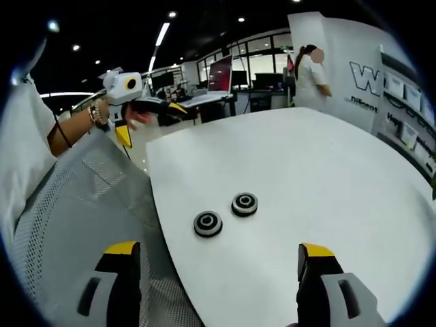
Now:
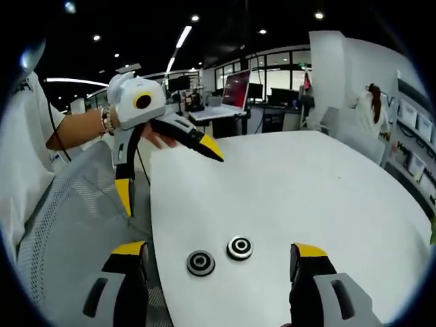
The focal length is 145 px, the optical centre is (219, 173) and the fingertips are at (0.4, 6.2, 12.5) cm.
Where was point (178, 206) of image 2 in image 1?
[178, 178]
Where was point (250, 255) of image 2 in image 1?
[255, 209]
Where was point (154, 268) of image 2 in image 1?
[161, 237]
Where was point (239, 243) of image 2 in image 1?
[243, 199]
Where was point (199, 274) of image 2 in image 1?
[207, 234]
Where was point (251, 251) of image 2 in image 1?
[255, 205]
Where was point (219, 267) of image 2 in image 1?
[226, 225]
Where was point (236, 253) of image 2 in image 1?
[241, 208]
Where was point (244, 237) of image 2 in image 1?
[248, 193]
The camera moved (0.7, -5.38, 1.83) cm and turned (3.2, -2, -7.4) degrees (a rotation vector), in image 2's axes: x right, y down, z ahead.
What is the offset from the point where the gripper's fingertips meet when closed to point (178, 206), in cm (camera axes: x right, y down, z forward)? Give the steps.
In image 1: (178, 178)
Lens distortion: small
With the camera's turn undone = (178, 178) rotated by (-3.2, 2, 7.4) degrees = (182, 181)
Parallax in y = 181 - 206 = -25 px
Pixels from centre = 181 - 173 = 8 px
Depth = (focal length × move down - pixels from centre × move ahead) / parallax = (145 × (-5.38) - 8 × 1.83) / (-25) = (-780.1 - 14.64) / (-25) = -794.74 / (-25) = 31.8 cm
Right of the camera ≈ -9.4 cm
Down from the camera ≈ 7.6 cm
From the fingertips = (right, down, depth) - fingertips = (-9.4, 7.6, 31.8) - (0.4, 6.2, 12.5) = (-9.8, 1.4, 19.3) cm
Is that point where the fingertips would close? no
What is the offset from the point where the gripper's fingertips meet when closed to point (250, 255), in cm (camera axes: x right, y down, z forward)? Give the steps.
In image 1: (255, 209)
Lens distortion: too large to triangulate
Estimated depth ≈ 20.5 cm
Right of the camera ≈ 5.0 cm
Down from the camera ≈ 13.4 cm
From the fingertips = (right, down, depth) - fingertips = (5.0, 13.4, 20.5) - (0.4, 6.2, 12.5) = (4.6, 7.2, 8.0) cm
Is that point where the fingertips would close? no
